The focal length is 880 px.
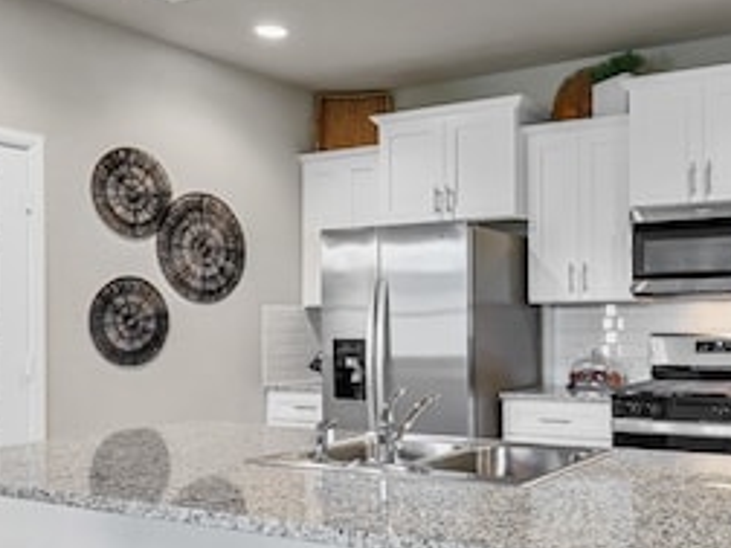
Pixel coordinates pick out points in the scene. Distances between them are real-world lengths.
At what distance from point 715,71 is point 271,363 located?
2844mm

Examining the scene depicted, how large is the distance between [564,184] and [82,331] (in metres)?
2.31

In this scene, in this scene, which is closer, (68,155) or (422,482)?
(422,482)

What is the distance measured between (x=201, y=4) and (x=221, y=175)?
1.04m

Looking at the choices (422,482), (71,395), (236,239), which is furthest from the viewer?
(236,239)

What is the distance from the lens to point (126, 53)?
176 inches

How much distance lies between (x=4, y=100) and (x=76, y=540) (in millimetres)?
2381

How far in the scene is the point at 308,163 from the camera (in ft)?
17.4

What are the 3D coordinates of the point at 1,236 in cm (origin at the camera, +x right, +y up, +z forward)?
(-144, 14, 397)

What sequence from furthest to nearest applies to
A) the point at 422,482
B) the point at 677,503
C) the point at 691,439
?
the point at 691,439, the point at 422,482, the point at 677,503

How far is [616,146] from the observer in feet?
13.4

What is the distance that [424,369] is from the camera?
416 cm

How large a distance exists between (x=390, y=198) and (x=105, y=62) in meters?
1.46

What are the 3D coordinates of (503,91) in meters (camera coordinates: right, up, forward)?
(0.78, 1.01, 4.89)

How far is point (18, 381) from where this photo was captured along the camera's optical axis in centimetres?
398

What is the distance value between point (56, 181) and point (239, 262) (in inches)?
41.7

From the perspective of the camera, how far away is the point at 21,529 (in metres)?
2.33

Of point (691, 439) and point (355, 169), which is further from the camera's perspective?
point (355, 169)

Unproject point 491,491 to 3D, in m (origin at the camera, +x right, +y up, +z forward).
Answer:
(0.23, -0.39, 1.55)

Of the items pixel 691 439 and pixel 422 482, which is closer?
pixel 422 482

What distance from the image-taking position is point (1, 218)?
3.97m

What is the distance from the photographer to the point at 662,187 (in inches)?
151

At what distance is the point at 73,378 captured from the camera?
4.18 meters
